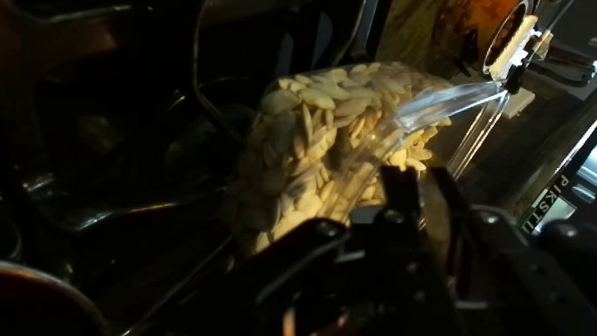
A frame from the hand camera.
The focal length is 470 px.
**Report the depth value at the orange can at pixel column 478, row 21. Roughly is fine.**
43 cm

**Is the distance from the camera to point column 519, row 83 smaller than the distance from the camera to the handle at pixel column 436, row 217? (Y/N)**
N

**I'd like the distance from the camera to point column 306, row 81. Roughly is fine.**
23 cm

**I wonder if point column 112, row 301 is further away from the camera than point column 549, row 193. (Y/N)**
N

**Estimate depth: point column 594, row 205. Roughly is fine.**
273 cm

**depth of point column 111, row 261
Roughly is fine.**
29 cm

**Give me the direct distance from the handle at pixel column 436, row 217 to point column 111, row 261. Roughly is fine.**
22 cm

